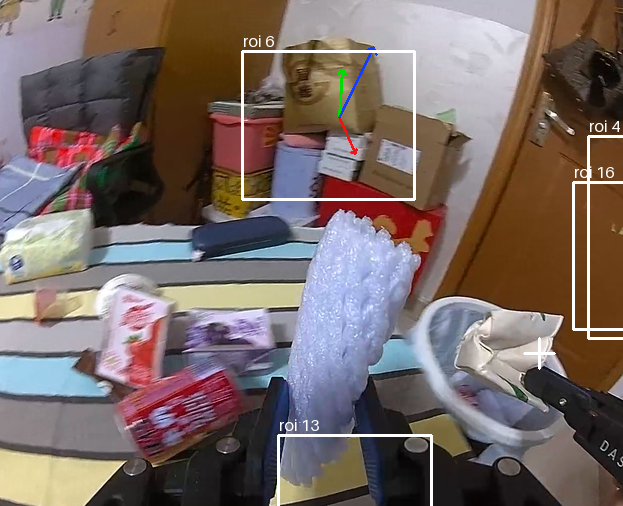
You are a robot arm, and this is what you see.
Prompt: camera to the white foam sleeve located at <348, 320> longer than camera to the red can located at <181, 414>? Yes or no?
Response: no

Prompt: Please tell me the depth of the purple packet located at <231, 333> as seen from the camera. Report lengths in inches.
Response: 9.4

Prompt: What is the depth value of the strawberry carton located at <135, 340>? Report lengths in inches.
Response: 7.8

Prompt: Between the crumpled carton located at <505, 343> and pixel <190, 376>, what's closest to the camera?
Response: crumpled carton located at <505, 343>

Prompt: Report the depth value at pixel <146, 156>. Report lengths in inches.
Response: 29.1

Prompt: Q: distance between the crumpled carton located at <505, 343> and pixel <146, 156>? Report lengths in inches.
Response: 34.5

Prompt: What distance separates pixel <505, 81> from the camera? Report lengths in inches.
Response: 28.4

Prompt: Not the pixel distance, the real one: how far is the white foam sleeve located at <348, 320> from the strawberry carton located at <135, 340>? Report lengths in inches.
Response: 7.0

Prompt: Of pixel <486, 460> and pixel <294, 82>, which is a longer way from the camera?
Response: pixel <294, 82>

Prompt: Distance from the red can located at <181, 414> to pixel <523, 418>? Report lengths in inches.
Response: 16.7

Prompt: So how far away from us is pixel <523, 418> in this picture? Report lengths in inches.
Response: 12.2

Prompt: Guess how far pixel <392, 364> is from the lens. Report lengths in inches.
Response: 11.1

